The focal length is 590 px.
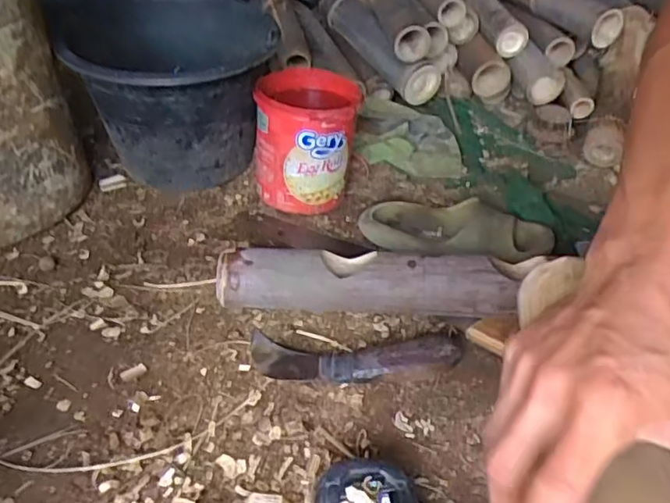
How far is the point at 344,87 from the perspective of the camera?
81.8 centimetres

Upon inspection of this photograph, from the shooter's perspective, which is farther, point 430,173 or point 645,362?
point 430,173

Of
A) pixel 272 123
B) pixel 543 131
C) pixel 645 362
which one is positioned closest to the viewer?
pixel 645 362

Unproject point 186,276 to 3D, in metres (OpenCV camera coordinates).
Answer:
(-0.179, 0.031, 0.713)

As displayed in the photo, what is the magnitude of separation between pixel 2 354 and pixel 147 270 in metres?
0.179

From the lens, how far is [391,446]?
0.554m

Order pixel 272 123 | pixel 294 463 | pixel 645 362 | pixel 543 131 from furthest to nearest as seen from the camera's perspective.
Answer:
pixel 543 131 > pixel 272 123 > pixel 294 463 > pixel 645 362

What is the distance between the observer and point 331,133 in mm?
744

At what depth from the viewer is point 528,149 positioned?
39.52 inches

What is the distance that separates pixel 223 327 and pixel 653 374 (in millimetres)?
474

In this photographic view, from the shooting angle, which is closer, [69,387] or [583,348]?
[583,348]

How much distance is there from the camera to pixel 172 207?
806 mm

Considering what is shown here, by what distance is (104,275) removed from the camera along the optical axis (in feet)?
2.299

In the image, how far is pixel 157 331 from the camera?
64.1 cm

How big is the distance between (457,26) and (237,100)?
46.9 centimetres

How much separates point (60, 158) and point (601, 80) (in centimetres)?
88.3

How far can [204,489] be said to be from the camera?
51.1cm

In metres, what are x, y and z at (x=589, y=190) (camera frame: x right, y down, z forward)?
(0.404, -0.096, 0.938)

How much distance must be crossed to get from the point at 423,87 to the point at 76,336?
2.178ft

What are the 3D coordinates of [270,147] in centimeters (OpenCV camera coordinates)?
(-8.4, -13.5, 76.5)

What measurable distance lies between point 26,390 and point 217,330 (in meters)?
0.192

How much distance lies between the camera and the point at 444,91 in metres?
1.094

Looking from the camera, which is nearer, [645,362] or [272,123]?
[645,362]
